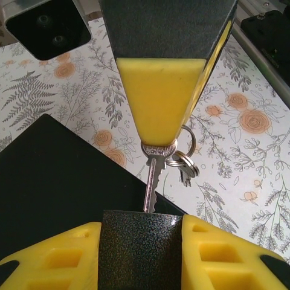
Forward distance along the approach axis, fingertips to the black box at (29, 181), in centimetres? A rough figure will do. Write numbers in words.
Three centimetres
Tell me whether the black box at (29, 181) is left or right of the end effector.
Left
